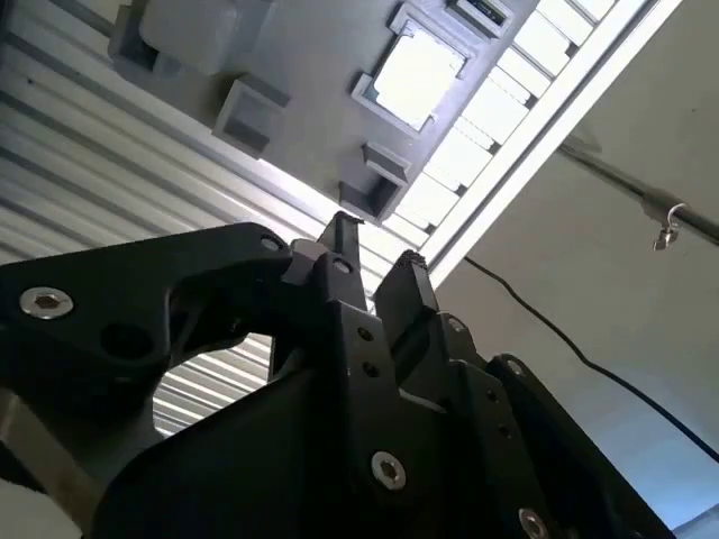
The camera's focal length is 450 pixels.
Query: I want the one farther from the camera, the surface at (419, 179) or the surface at (546, 318). Reply in plain English.
Result: Ranking the surface at (419, 179) and the surface at (546, 318) by depth, the farther comes out as the surface at (546, 318).
Query: Quick check: how far is the surface at (546, 318) from the surface at (660, 131)? I need it in meters. Reply in plain English.
Result: The surface at (546, 318) and the surface at (660, 131) sit about 0.62m from each other.
Query: How far from the camera would you say the surface at (660, 131) is? I need it in meters. Reply in plain English.
Result: The surface at (660, 131) is at a depth of 1.15m.
Query: which one is more distant the surface at (551, 378) or the surface at (692, 139)
Reply in plain English.
Result: Measured from the camera, the farther of the surface at (551, 378) and the surface at (692, 139) is the surface at (551, 378).
Query: What distance is there between the surface at (692, 139) and the surface at (419, 179)? I need it in meters. Reply in plain English.
Result: Going straight from the surface at (692, 139) to the surface at (419, 179) covers 1.20m.
Query: How far does the surface at (612, 219) lie from the point of view of this shot? I need it in meters. Reply in plain English.
Result: Looking through the camera, the surface at (612, 219) is about 1.27m away.
Query: i need the depth for the surface at (574, 227)
I need it in meters. Reply in plain English.
Result: The photo places the surface at (574, 227) at a depth of 1.28m.
